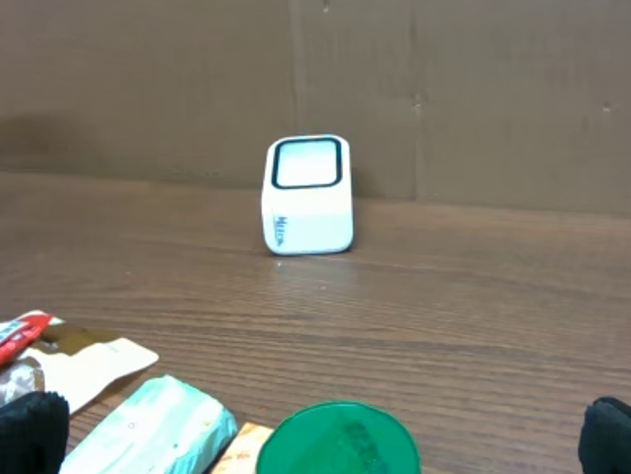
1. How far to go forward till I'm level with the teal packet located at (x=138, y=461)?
Still 13.9 centimeters.
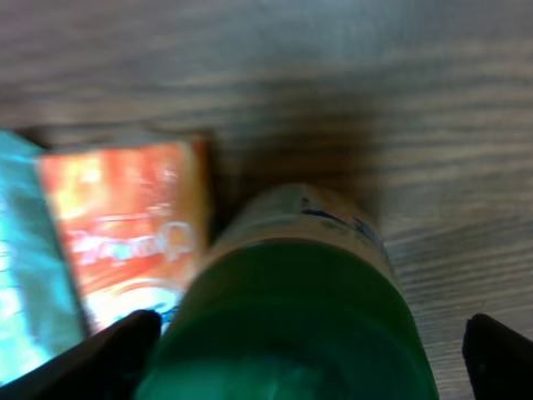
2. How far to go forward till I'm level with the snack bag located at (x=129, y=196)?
Still 3.9 centimeters.
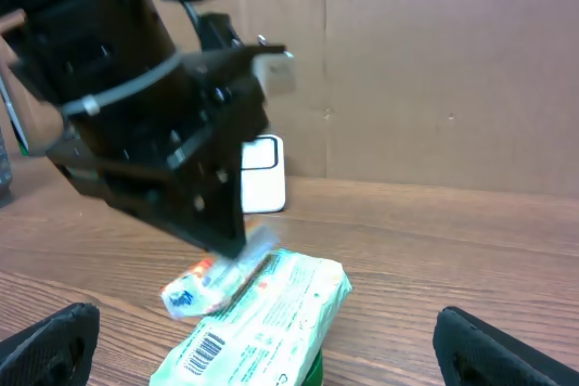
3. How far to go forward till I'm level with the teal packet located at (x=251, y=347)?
Still 6.4 centimeters.
